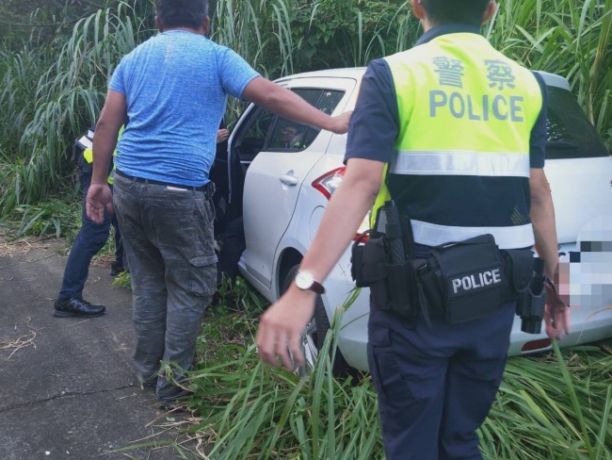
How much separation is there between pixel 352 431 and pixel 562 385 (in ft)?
2.79

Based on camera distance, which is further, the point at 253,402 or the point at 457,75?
the point at 253,402

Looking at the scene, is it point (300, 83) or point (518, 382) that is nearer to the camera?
point (518, 382)

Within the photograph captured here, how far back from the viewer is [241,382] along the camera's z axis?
2.87 metres

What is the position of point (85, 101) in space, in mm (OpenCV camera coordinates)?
(-2131, -1241, 6424)

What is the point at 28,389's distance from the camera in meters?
3.32

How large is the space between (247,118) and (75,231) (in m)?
2.94

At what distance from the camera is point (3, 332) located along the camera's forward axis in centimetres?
408

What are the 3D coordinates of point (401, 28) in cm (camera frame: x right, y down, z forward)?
(72, -151, 495)

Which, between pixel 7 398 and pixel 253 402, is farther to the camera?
pixel 7 398

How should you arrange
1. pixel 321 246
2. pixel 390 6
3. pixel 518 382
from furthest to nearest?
pixel 390 6 → pixel 518 382 → pixel 321 246

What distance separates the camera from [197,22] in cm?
305

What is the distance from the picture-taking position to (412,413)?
5.37 ft

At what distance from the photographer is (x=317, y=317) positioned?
9.66 ft

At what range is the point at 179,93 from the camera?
2929mm

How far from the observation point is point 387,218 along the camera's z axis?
160 centimetres

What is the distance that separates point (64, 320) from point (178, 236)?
1708 mm

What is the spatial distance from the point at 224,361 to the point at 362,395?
3.37ft

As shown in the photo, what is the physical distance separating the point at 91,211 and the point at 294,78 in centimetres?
140

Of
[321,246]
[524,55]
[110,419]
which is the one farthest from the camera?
[524,55]

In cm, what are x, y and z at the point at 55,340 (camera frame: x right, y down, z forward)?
(-147, 65, 394)

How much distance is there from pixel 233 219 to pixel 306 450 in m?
2.00

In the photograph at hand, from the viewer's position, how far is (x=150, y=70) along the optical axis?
2966 mm
